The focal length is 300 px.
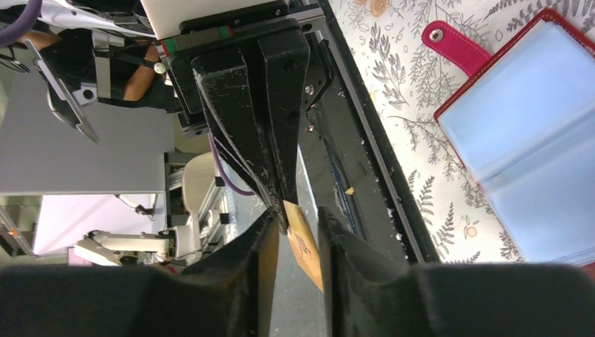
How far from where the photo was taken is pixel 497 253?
0.732ft

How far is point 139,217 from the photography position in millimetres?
2991

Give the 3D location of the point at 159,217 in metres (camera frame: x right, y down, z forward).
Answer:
(-1.100, 0.359, 2.361)

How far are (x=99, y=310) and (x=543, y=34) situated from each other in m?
0.260

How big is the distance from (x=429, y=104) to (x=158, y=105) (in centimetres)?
156.8

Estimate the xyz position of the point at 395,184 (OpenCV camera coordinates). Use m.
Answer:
(0.097, 0.013, 0.311)

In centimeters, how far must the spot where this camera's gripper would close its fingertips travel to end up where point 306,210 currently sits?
30.3

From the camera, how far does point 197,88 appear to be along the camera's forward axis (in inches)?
5.74

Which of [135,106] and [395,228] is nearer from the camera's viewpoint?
[395,228]

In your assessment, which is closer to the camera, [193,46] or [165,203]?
[193,46]

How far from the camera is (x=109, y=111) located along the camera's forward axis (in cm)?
208.2

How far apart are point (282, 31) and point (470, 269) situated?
5.07 inches

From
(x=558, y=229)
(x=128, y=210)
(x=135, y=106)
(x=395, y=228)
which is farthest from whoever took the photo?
(x=128, y=210)

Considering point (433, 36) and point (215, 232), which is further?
point (215, 232)

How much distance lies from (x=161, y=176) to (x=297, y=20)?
2.241 meters

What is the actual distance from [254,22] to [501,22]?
0.639 ft

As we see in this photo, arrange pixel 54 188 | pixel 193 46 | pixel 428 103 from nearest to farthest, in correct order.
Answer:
pixel 193 46 < pixel 428 103 < pixel 54 188

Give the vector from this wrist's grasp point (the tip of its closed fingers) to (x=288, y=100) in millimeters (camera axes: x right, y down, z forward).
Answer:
(-5, -54, 5)

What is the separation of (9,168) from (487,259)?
239.7 centimetres

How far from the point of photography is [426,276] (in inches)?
1.26

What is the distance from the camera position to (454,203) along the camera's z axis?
0.254 meters

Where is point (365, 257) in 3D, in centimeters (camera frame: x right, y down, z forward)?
(1.7, 2.3, 8.0)

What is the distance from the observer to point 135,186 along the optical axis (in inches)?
81.03

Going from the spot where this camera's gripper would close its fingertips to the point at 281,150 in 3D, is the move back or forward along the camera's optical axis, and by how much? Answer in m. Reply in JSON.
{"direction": "forward", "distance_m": 0.021}

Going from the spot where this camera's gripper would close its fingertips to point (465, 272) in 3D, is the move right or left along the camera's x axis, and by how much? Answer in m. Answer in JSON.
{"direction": "right", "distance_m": 0.019}

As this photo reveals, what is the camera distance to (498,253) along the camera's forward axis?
0.222 metres

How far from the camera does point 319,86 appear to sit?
1.380 feet
